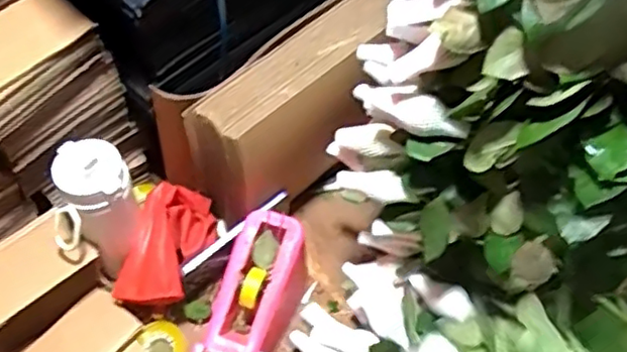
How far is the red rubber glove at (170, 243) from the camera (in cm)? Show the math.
Opposite edges: (184, 186), (141, 305)
Physical size ≈ 14.3 cm
Size in pixels = √((184 - 141)² + (305 - 186)²) = 127 px
Focal length ≈ 650 px
Depth = focal length × physical size / size in pixels = 650 × 14.3 / 127 = 73.2 cm
